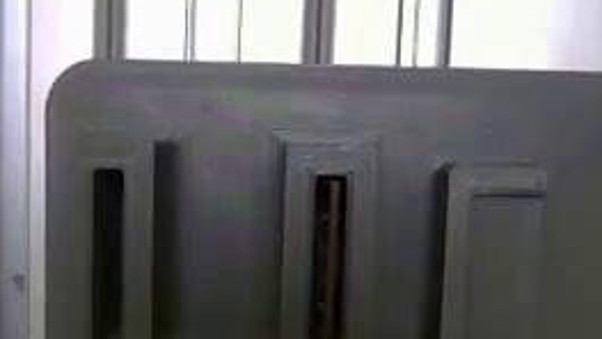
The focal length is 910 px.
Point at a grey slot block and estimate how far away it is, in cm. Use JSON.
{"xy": [495, 202], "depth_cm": 15.8}
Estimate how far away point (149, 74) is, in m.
0.163
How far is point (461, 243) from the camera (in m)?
0.159
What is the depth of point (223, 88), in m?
0.162
